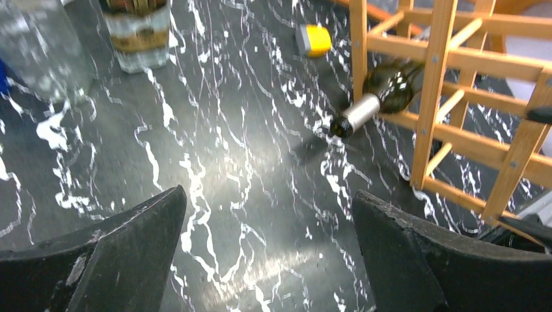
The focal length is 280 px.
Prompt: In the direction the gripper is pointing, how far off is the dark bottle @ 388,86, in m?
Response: 0.225 m

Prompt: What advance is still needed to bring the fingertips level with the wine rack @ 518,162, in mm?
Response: 116 mm

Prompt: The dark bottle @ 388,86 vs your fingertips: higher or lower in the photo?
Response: higher

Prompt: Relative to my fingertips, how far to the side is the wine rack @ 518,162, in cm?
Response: right 28.2 cm

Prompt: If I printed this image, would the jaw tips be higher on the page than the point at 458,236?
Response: yes

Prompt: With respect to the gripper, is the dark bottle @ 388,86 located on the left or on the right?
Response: right

